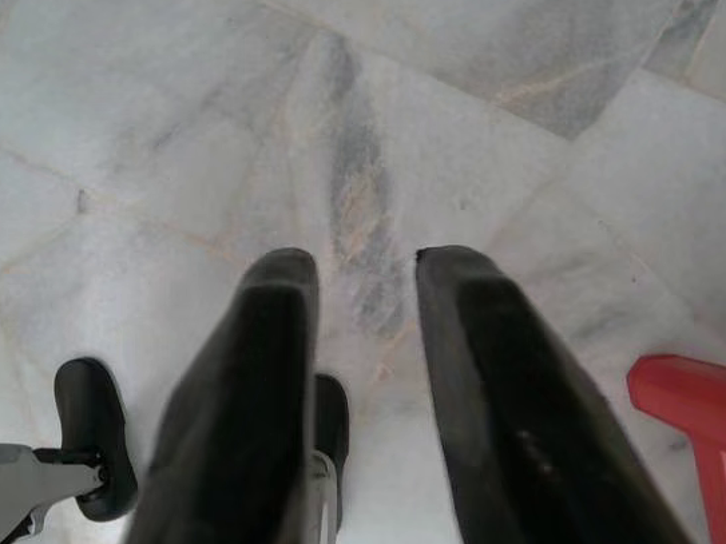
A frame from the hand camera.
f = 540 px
How much distance lies between the surface at (349, 520) and the surface at (71, 86), point to point?
Options: 545.8 centimetres | 131.8 centimetres | 64.8 centimetres | 268.2 centimetres
-> 64.8 centimetres
Estimate the true distance between the surface at (70, 543) and the surface at (563, 7).
Options: 90.8 centimetres | 178.4 centimetres
-> 90.8 centimetres
camera to the surface at (60, 334) distance pls
Options: 66.1 centimetres | 107.0 centimetres
-> 66.1 centimetres
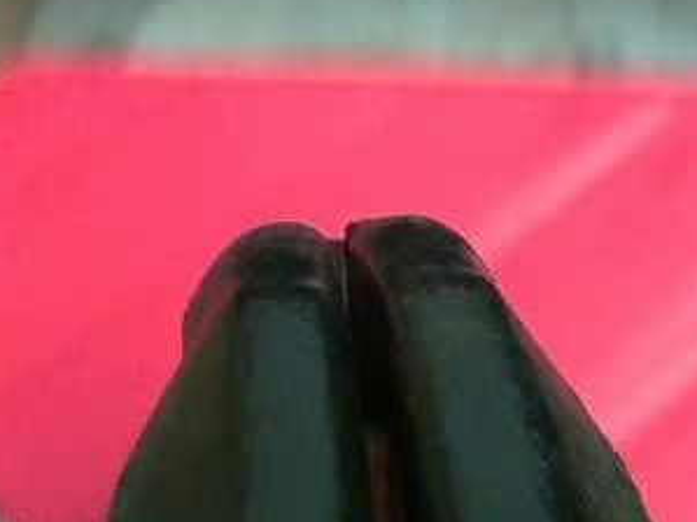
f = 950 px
How much distance lies between the surface at (416, 127) and the surface at (458, 264), point to point?
Options: 7.5 centimetres | 15.4 centimetres | 10.7 centimetres | 5.2 centimetres
-> 15.4 centimetres
Estimate the true distance between the surface at (537, 12) and the surface at (688, 429).
Options: 69.7 centimetres | 124.2 centimetres | 221.3 centimetres
-> 69.7 centimetres
camera to the surface at (458, 264) distance pls
Options: 7.8 centimetres | 13.7 centimetres | 4.4 centimetres
-> 7.8 centimetres
